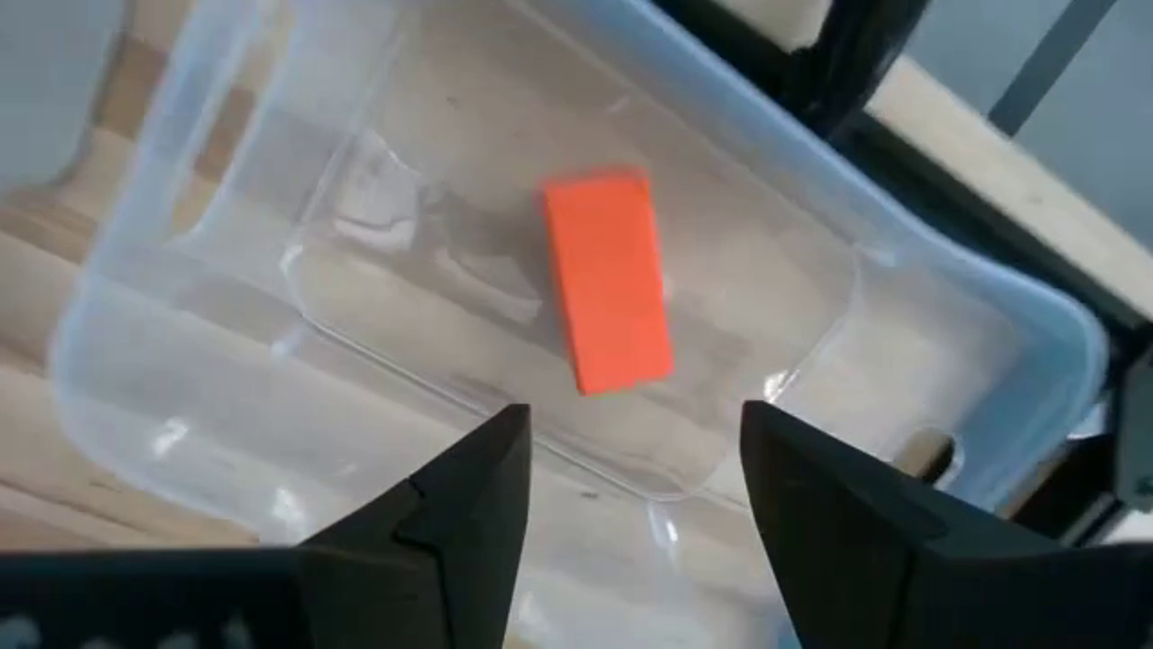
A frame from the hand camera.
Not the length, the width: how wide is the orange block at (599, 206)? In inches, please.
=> 1.1 in
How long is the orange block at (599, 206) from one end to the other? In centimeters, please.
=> 5.9 cm
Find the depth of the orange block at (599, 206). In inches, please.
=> 6.2 in
